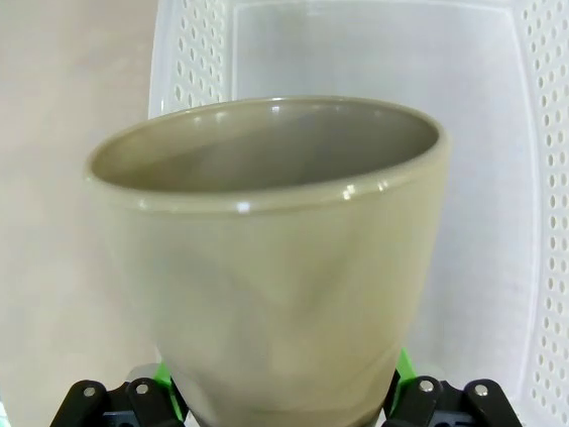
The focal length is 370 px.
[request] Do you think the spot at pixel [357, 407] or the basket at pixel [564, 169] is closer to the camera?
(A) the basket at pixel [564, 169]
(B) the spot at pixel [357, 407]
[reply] B
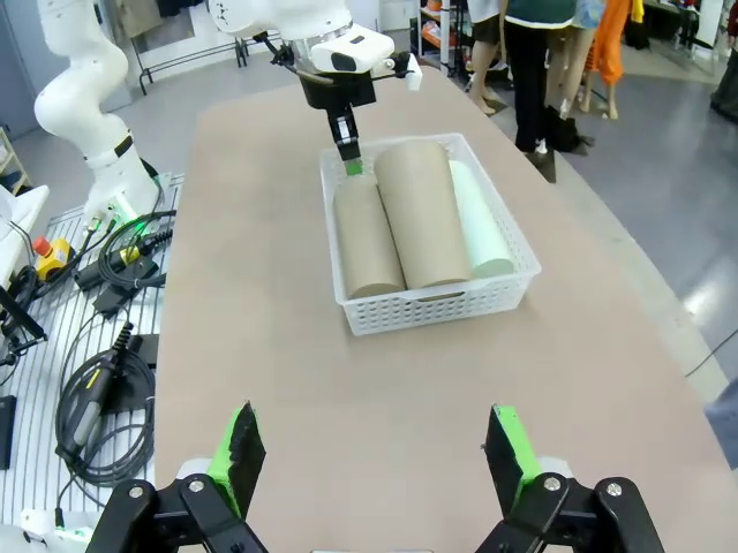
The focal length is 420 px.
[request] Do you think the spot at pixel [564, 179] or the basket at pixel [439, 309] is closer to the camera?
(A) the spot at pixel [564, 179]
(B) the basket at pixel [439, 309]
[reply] B
